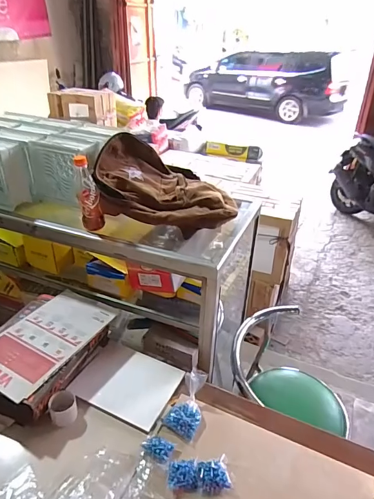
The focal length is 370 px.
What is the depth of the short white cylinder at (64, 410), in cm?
86.5
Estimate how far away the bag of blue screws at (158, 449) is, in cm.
81.0
